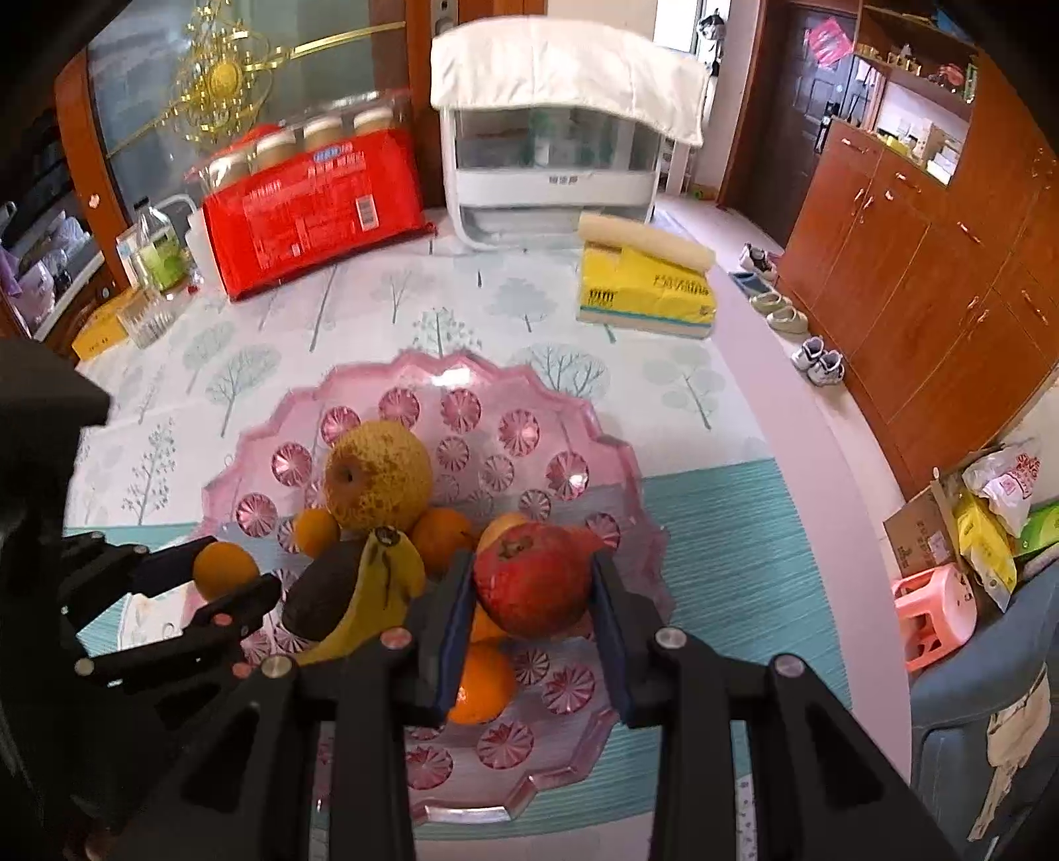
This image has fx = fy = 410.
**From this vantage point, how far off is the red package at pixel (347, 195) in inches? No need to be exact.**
Approximately 15in

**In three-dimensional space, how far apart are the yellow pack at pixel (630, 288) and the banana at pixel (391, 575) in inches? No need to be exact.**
Approximately 12in

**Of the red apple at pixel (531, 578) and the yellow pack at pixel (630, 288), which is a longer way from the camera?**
The yellow pack

